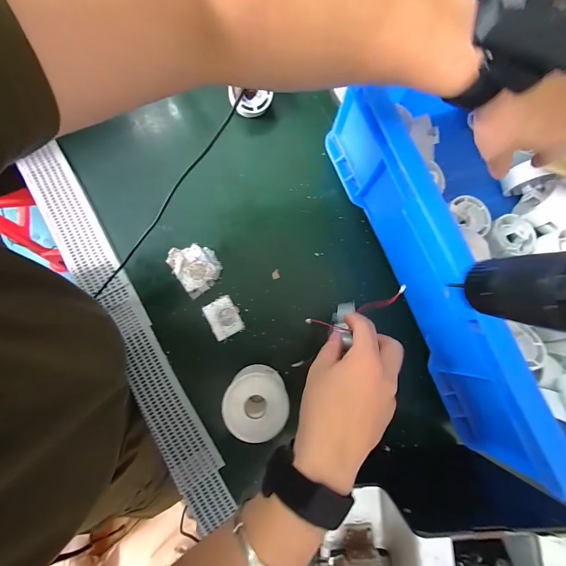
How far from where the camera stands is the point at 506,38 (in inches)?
5.73

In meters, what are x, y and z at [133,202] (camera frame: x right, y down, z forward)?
(-0.193, -0.104, 0.364)

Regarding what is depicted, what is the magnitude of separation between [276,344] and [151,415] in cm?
16.4

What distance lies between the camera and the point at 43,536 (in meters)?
0.17

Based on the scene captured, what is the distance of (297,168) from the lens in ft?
1.25

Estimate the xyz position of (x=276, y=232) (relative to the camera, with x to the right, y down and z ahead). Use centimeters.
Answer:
(-0.8, -6.7, 37.3)

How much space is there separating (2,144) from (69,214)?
0.22 metres

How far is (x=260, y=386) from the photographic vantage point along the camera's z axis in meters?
0.28

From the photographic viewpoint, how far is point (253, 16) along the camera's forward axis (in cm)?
16.3

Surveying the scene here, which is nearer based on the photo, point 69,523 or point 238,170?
point 69,523

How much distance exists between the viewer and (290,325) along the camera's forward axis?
13.79 inches

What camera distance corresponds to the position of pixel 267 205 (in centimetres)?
37.7

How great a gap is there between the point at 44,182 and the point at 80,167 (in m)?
0.05

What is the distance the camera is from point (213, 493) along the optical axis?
0.31 metres

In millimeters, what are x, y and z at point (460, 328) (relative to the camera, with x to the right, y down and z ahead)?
(161, 41, 256)

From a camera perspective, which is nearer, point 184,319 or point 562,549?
point 562,549

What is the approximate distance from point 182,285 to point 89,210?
15.8cm

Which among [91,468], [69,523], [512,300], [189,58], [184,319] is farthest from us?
[184,319]

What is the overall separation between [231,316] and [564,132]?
338mm

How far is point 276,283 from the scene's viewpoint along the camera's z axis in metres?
0.36

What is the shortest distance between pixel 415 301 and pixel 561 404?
146mm

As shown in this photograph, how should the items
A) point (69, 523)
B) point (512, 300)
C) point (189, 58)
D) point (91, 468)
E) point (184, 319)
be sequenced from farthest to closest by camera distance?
point (184, 319), point (91, 468), point (69, 523), point (189, 58), point (512, 300)
